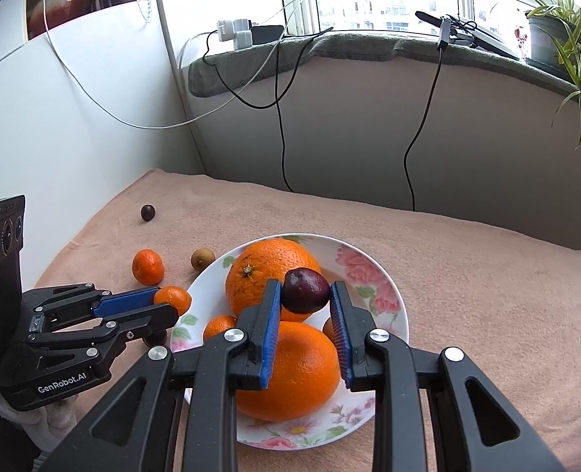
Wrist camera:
[request] Compare the depth of the point at (224, 353) and the brownish kiwi-like fruit located at (202, 258). Which is farther?
[reply] the brownish kiwi-like fruit located at (202, 258)
[request] the depth at the dark plum located at (147, 212)? In metres, please.
[reply] 0.341 m
[request] i need the depth for the flowered white plate located at (383, 293)
In metres, please.
[reply] 0.177 m
[request] distance camera the point at (232, 47)
In metres, please.
[reply] 0.423 m
[request] How far away does the point at (487, 260) sit from the point where this was shot? In metres, please.
[reply] 0.200 m
[request] Figure out whether the point at (452, 385) or the point at (262, 123) is nearer the camera.
[reply] the point at (452, 385)
[request] Along the viewing direction, how far away is the point at (453, 117)? In metres, please.
[reply] 0.275 m
